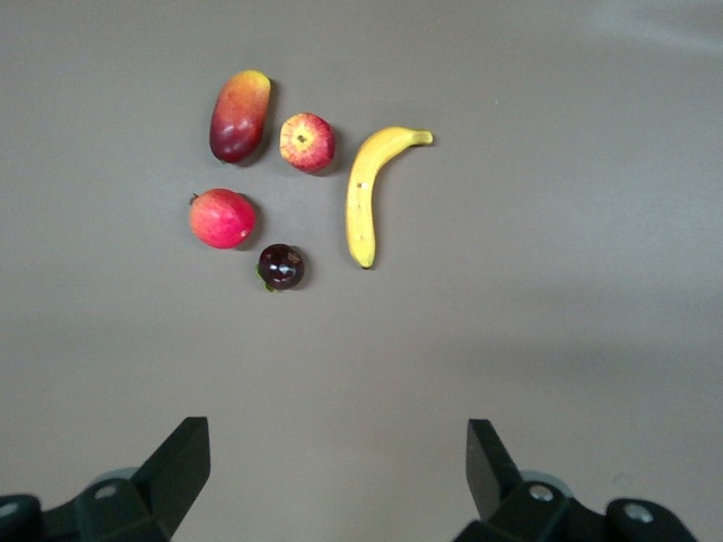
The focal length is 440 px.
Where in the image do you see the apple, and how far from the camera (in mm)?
(305, 143), 525 mm

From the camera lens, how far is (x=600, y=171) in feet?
1.82

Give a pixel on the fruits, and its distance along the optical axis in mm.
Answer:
(281,267), 557 mm

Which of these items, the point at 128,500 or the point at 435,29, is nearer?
the point at 128,500

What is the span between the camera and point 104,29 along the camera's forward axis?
59.8 centimetres

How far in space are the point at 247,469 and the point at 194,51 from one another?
0.59m

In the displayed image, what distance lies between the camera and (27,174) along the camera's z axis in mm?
626

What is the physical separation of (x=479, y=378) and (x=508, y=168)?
28.2 cm

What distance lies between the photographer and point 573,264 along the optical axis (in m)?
0.57

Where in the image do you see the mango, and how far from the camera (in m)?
(240, 114), 0.539 m

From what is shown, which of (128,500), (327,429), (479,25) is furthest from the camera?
(327,429)

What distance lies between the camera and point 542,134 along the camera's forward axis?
559 millimetres

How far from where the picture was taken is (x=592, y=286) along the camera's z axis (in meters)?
0.57

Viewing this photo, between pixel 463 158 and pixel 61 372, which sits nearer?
pixel 463 158

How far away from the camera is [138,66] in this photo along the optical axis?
0.60m

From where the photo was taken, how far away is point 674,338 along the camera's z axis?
566 millimetres

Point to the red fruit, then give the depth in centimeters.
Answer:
(220,218), 54.0 centimeters

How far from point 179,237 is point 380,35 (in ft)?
1.27

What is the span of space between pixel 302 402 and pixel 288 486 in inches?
5.11

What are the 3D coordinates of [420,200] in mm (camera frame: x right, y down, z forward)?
(74, -100, 581)

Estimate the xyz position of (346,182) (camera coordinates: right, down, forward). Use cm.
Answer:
(-2.5, -12.5, 58.7)

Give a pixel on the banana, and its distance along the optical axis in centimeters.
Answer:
(368, 192), 54.9 centimeters
